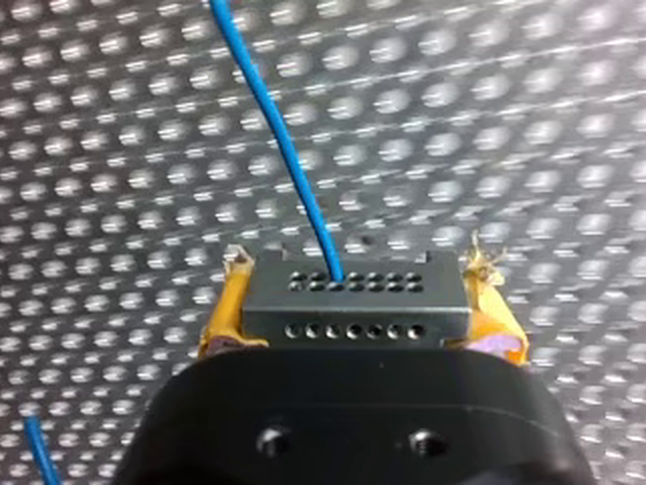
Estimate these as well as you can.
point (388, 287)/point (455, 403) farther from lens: point (388, 287)
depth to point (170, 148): 28 centimetres
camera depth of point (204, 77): 27 centimetres
